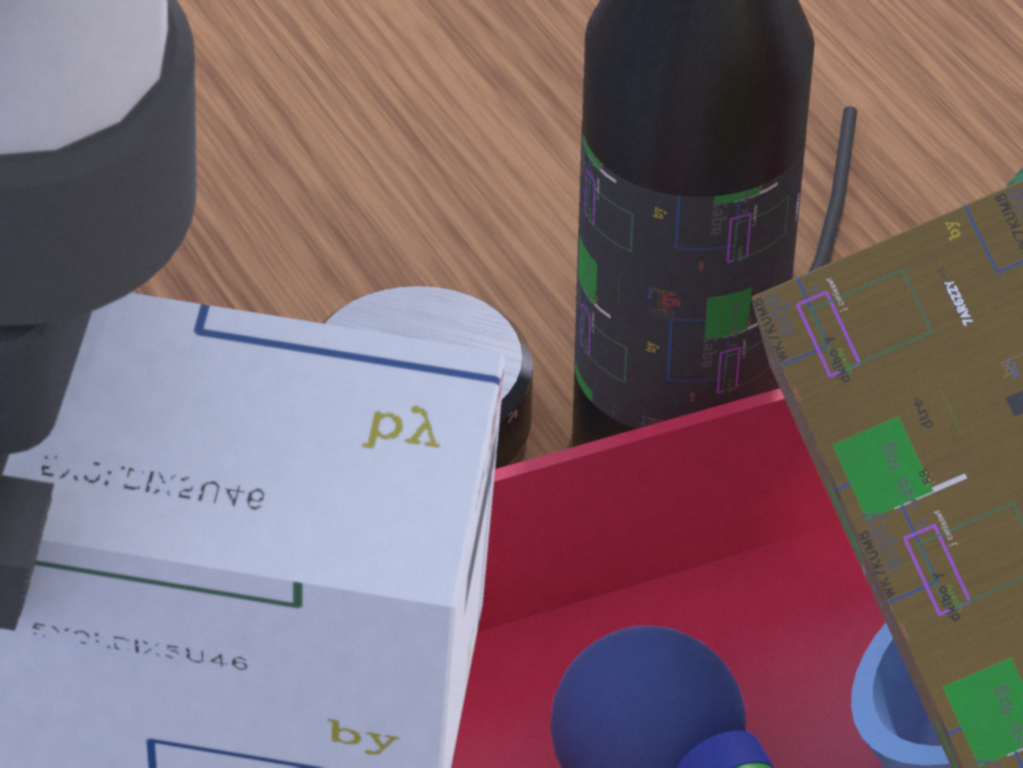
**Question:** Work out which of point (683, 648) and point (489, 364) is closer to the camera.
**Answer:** point (489, 364)

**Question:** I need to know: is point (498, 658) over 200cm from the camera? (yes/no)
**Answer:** no

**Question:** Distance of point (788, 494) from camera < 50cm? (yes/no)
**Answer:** no

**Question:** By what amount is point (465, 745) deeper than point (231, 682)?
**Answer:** ~42.3cm

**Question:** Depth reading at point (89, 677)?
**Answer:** ~61.8cm

